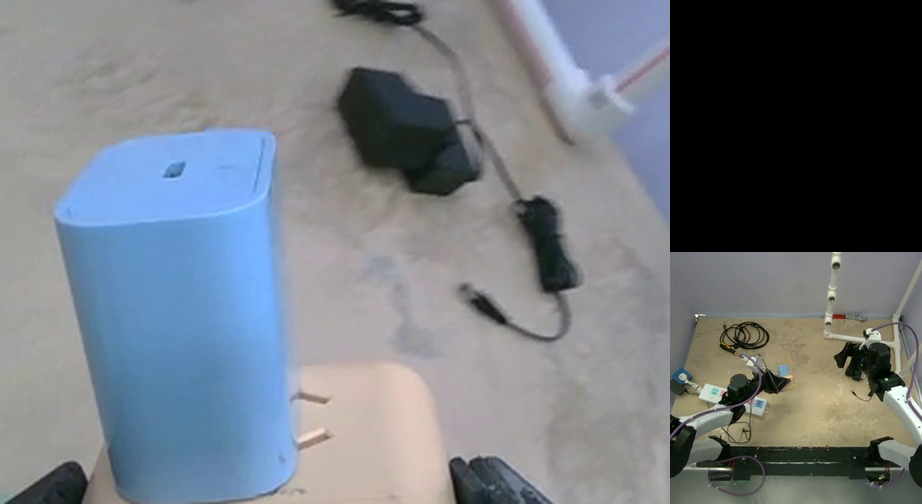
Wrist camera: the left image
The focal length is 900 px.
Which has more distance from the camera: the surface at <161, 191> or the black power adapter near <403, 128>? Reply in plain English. From the camera's viewpoint, the farther of the black power adapter near <403, 128> and the surface at <161, 191> is the black power adapter near <403, 128>.
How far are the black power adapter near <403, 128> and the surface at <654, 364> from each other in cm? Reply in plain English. Measured point to point, the black power adapter near <403, 128> and the surface at <654, 364> are 24.9 centimetres apart.
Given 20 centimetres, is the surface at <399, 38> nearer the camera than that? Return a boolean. false
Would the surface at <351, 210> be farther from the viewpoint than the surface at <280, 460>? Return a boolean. true
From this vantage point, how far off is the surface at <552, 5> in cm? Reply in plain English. The surface at <552, 5> sits 76.0 centimetres from the camera.
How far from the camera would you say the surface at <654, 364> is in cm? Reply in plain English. Measured from the camera, the surface at <654, 364> is 57.6 centimetres away.
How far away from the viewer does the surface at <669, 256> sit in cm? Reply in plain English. The surface at <669, 256> lies at roughly 67.6 centimetres from the camera.
